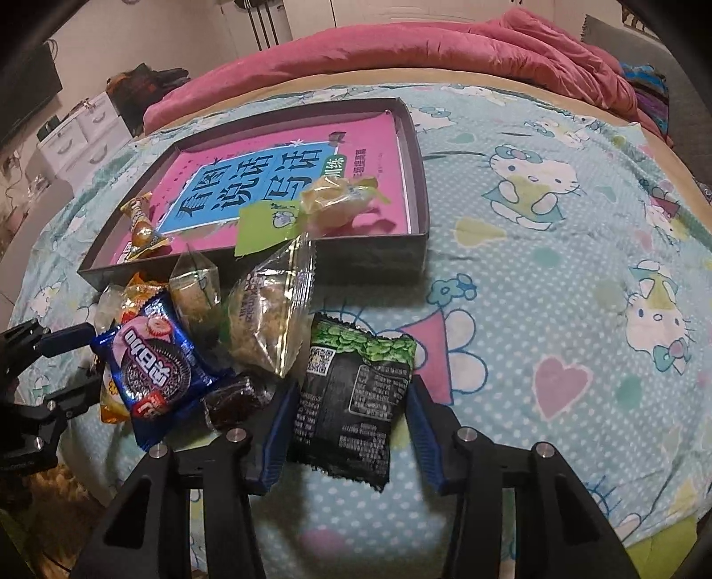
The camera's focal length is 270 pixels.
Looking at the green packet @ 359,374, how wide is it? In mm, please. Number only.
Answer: 40
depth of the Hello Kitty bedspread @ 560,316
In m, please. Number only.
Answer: 0.116
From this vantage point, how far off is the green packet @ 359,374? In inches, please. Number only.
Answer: 4.2
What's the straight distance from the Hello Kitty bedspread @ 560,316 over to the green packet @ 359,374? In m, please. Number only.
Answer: 0.111
